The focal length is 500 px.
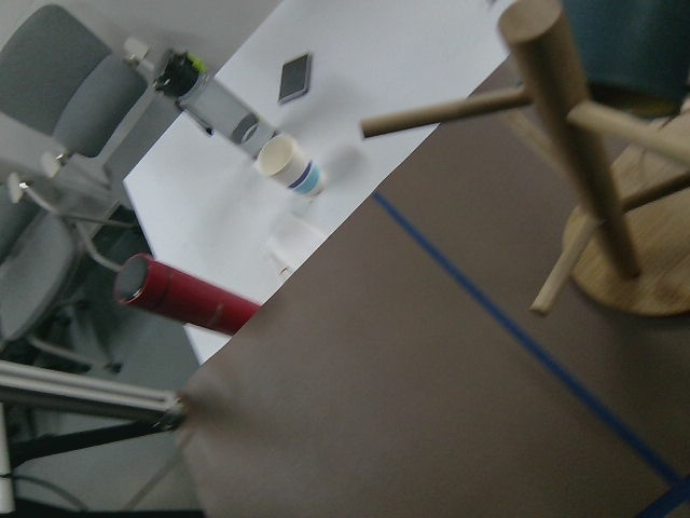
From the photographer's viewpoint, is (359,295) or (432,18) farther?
(432,18)

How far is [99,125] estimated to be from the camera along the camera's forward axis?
172.8cm

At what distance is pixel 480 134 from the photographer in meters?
0.58

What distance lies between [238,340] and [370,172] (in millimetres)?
342

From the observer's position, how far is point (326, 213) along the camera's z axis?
79.1 cm

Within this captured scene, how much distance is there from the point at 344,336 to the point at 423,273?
10.5 cm

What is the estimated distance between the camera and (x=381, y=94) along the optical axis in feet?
2.82

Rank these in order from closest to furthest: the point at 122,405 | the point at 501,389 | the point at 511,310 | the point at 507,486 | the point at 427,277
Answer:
1. the point at 507,486
2. the point at 501,389
3. the point at 511,310
4. the point at 427,277
5. the point at 122,405

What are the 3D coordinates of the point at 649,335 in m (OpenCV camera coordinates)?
(0.241, 0.058, 0.397)

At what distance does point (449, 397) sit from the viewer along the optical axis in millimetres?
446

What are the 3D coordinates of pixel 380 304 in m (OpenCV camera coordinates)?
(0.036, 0.045, 0.525)

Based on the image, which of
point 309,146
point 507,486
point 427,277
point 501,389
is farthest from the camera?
point 309,146

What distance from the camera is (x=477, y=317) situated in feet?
1.54

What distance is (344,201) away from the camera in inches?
30.74

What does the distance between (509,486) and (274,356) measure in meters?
0.27

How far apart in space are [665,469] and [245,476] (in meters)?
0.37

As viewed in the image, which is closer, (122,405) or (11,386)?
(11,386)

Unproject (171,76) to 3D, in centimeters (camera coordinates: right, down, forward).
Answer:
(-26.4, -28.3, 76.3)

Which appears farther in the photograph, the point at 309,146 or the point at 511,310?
the point at 309,146

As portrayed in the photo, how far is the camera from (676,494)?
1.123ft

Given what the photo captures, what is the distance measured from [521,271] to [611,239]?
5.47 inches

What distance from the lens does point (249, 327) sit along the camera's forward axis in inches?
23.37

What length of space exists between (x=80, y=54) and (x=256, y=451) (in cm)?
164.1
